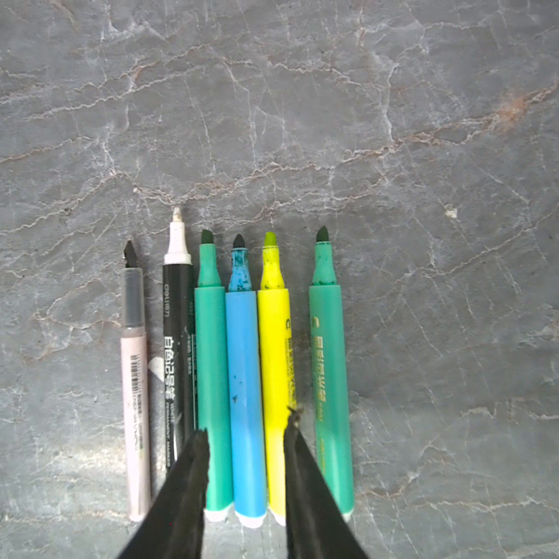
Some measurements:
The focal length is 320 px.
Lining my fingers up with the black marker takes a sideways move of three centimetres to the left.
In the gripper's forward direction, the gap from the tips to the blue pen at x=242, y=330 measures five centimetres.
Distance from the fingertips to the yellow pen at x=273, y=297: six centimetres.
